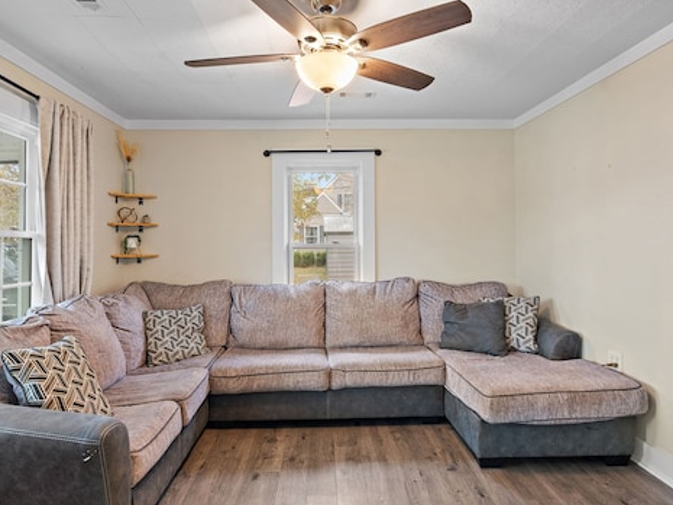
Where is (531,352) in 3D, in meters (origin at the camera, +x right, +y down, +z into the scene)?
(1.49, 0.76, 3.35)

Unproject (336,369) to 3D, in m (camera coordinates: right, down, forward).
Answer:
(0.00, 0.84, 3.11)

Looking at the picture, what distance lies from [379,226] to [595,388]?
2184 mm

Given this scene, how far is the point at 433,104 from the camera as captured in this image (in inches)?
144

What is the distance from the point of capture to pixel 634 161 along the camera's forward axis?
2668mm

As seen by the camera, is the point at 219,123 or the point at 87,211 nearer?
the point at 87,211

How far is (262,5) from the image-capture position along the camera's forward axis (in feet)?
5.29

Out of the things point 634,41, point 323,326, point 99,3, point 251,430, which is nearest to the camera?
point 99,3

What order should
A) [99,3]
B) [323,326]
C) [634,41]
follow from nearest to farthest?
1. [99,3]
2. [634,41]
3. [323,326]

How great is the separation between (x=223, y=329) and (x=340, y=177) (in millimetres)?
1777

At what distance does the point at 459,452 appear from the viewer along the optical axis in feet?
9.21

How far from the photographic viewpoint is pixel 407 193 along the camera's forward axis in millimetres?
4141

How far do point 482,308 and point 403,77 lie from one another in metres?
1.99

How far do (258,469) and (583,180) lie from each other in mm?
2948

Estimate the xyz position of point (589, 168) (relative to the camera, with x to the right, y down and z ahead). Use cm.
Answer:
(179, -60, 309)

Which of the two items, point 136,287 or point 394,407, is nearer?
point 394,407

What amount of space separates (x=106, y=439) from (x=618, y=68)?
3.42 m

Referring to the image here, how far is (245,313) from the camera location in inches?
146

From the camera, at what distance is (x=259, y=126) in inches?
159

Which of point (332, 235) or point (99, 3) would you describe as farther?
point (332, 235)

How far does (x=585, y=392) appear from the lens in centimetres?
255

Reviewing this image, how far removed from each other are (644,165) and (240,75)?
2585 millimetres

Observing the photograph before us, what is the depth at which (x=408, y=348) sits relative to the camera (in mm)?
3571
